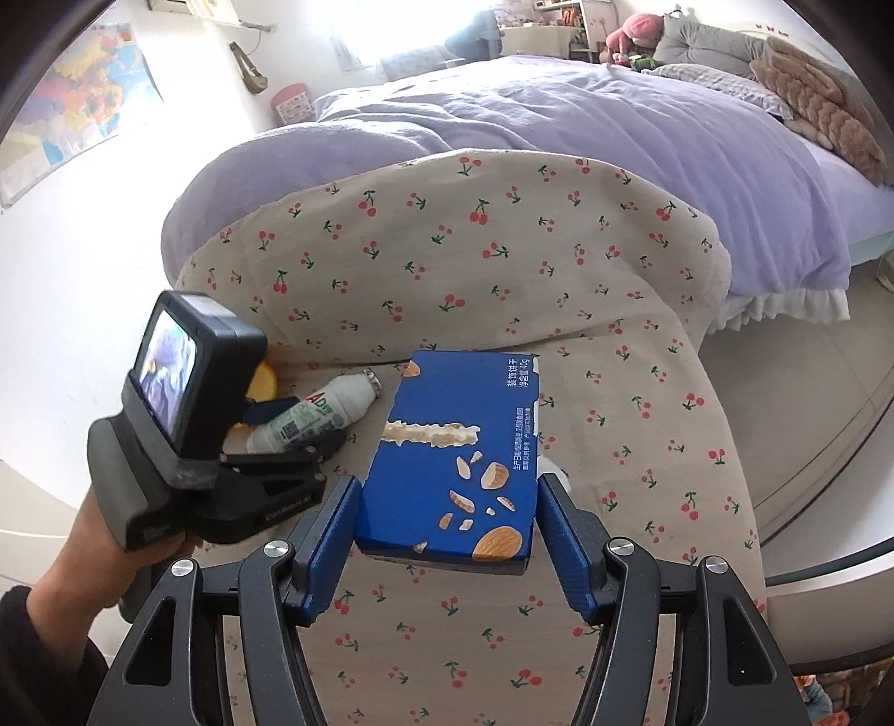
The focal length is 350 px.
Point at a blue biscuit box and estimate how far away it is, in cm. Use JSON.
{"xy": [459, 452], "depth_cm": 11.7}
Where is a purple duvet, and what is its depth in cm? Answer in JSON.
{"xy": [585, 111], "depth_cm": 23.2}
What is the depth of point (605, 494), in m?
0.193
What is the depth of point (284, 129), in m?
0.212
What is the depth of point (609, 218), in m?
0.223
